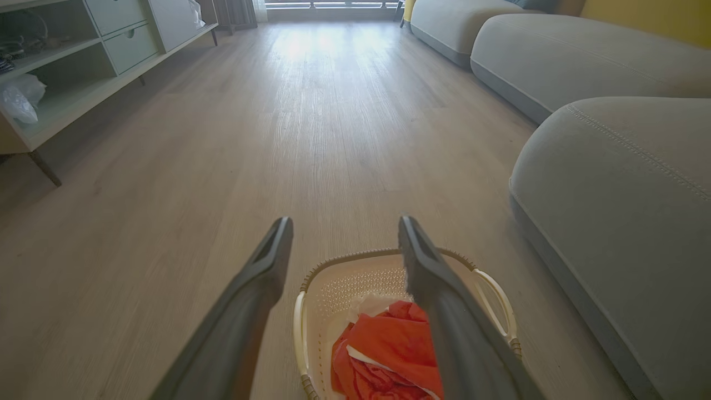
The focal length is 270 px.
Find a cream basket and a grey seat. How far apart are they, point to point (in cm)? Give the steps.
Cream basket: pixel (339, 289), depth ~ 49.4 cm
Grey seat: pixel (621, 195), depth ~ 39.9 cm
Difference in the image plane ~ 46.6 cm
Depth difference = 49.4 - 39.9 = 9.5 cm
Total distance = sqrt(difference in the image plane**2 + depth difference**2) = sqrt(46.6**2 + 9.5**2) = 47.6 cm
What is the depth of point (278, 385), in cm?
45.1
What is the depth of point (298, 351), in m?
0.334
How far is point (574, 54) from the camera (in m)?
0.924
